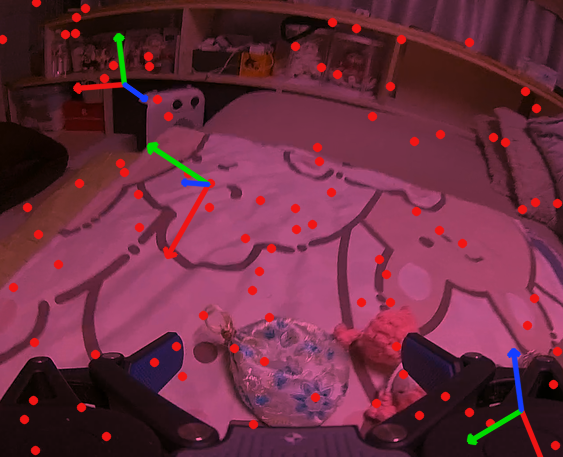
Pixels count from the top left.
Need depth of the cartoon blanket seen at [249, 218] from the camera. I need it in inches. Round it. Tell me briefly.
16 inches from the camera.
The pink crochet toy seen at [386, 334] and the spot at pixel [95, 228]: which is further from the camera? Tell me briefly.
The farther one is the spot at pixel [95, 228].
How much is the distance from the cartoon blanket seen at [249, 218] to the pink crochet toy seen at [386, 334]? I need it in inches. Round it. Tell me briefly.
Straight line: 9 inches.
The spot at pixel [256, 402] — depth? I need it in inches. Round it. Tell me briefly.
Maybe 8 inches.
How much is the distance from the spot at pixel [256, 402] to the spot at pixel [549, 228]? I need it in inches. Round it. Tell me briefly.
About 33 inches apart.
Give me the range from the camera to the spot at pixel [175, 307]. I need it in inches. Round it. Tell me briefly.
Approximately 11 inches.
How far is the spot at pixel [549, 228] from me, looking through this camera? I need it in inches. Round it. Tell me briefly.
The spot at pixel [549, 228] sits about 25 inches away.
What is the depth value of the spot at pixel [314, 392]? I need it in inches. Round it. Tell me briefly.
The depth is 8 inches.
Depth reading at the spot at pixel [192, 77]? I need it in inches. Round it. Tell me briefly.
It's roughly 41 inches from the lens.
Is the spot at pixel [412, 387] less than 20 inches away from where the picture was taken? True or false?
True.
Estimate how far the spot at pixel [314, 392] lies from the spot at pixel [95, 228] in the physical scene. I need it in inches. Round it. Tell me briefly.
It's about 11 inches.
